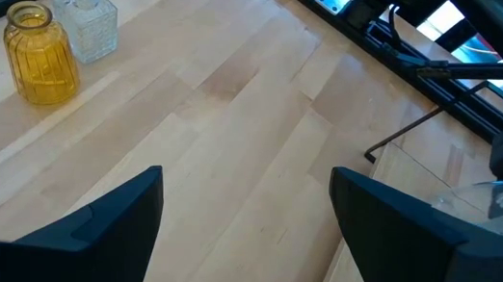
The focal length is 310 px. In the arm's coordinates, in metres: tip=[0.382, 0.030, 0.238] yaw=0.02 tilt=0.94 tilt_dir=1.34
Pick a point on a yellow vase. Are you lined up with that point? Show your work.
Yellow vase: at (41, 65)
Spot straight below the gripper: (150, 266)
Error right in the picture ≈ -0.135 m
Error up in the picture ≈ 0.169 m
Picture right, in the arm's axes = (cos(yaw), sin(yaw)) = (cos(0.02), sin(0.02)) = (1.000, 0.020)
Picture up, in the arm's axes = (-sin(yaw), cos(yaw)) = (-0.020, 1.000)
Move = error right × picture right + error up × picture up = -0.135 × (1.000, 0.020) + 0.169 × (-0.020, 1.000) = (-0.138, 0.166) m
New position = tip + move = (0.382, 0.030) + (-0.138, 0.166) = (0.244, 0.196) m
Distance to move = √((-0.138)² + 0.166²) = 0.216 m
Lined up (within 0.02 m)? 0.216 ≥ 0.02, so no
